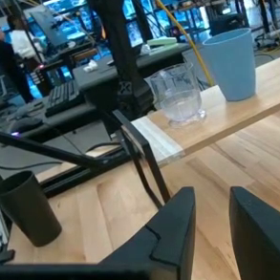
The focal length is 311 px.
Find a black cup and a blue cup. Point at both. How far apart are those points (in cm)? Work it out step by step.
Black cup: at (27, 208), depth ≈ 54.3 cm
Blue cup: at (231, 62), depth ≈ 48.6 cm
Offset in the image plane ≈ 42.7 cm
Depth offset = 54.3 − 48.6 = 5.7 cm
Total distance = √(offset in the image plane² + depth offset²) = √(42.7² + 5.7²) = 43.1 cm
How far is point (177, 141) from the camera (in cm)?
45.4
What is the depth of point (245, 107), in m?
0.491
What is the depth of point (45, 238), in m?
0.579
